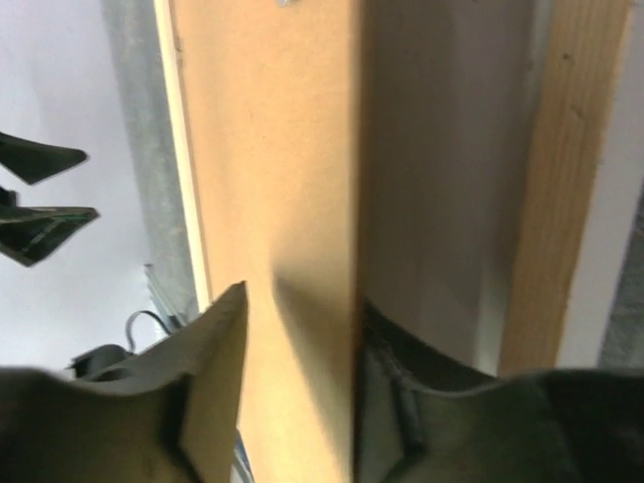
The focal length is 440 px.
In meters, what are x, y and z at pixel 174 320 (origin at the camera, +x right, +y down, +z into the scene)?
(-0.234, 0.125, 0.675)

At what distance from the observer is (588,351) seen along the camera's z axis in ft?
0.392

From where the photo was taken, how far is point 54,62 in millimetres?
691

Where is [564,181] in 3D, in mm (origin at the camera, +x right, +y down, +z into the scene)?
(54, -13, 101)

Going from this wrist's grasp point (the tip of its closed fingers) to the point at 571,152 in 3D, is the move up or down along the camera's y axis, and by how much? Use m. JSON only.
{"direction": "up", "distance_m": 0.037}

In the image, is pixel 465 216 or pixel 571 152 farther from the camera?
pixel 465 216

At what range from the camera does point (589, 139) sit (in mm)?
93

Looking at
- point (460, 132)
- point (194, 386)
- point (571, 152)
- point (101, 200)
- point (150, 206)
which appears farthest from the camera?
point (101, 200)

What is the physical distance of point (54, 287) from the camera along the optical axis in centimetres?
78.1

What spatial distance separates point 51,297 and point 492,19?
0.880m

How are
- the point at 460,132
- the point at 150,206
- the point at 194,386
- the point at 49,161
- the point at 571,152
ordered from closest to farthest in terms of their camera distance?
the point at 194,386, the point at 571,152, the point at 460,132, the point at 49,161, the point at 150,206

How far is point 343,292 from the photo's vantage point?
110 millimetres

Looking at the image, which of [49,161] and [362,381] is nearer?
[362,381]

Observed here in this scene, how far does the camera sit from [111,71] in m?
0.740

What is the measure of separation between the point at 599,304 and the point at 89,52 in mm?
832

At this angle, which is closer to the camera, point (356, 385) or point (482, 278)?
point (356, 385)

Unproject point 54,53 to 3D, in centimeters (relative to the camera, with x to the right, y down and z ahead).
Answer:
(-44.1, -30.9, 68.7)

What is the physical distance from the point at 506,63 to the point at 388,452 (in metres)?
0.102

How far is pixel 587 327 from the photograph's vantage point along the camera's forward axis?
0.118 m

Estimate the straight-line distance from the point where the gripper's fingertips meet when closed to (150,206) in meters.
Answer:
0.565

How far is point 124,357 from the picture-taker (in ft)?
1.847

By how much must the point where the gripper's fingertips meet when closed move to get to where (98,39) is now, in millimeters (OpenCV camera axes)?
(-372, -361, 567)

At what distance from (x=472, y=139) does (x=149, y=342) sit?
2.991 feet

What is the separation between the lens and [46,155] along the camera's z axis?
45.4cm

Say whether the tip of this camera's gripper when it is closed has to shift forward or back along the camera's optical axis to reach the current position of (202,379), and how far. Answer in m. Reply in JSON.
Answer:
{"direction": "back", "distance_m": 0.073}

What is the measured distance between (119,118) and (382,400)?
82.7 cm

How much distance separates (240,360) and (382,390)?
0.059 metres
